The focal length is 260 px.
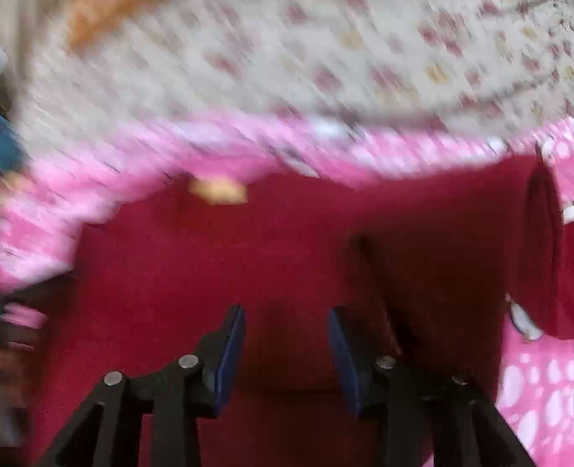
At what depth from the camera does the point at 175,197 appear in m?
0.259

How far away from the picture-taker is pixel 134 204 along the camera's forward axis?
0.897 feet

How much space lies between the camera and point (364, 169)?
24.0 centimetres

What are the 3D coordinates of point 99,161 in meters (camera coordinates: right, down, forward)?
(-0.300, -0.121, 0.324)

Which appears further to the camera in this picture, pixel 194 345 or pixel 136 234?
pixel 136 234

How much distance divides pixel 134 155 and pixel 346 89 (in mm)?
282

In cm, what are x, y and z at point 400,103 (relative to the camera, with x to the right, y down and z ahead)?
(11.2, -13.0, 21.5)

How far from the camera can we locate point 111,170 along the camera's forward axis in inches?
12.66

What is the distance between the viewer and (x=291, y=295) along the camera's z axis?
15.9 cm

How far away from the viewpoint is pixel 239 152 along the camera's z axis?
268mm

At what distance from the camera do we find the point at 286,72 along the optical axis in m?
0.246

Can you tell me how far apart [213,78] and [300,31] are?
121 mm

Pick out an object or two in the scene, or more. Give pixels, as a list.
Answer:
- pink blanket (548, 400)

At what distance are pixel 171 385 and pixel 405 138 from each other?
0.266 meters

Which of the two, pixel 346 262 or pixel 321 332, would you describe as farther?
pixel 346 262

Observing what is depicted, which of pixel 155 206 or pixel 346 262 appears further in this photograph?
pixel 155 206

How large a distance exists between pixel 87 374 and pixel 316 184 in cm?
25.6

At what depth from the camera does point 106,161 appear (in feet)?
1.042
